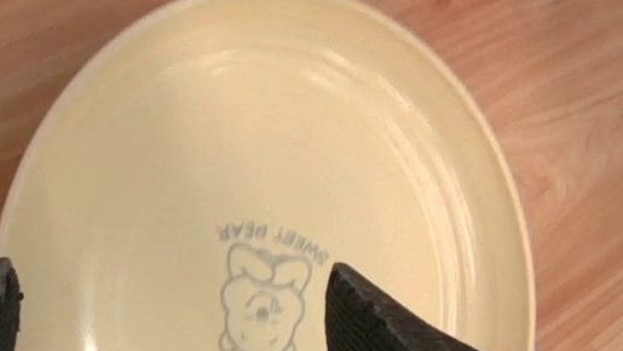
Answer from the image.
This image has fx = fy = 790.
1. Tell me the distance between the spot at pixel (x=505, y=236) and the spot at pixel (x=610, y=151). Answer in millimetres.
99 mm
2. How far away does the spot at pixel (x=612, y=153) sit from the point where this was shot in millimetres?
381 mm
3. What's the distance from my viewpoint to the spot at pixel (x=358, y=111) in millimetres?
293 mm
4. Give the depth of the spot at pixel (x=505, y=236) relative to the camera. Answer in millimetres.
310 mm
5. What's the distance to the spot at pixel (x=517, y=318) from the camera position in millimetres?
306 mm
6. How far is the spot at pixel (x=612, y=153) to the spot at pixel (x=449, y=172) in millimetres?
112 mm
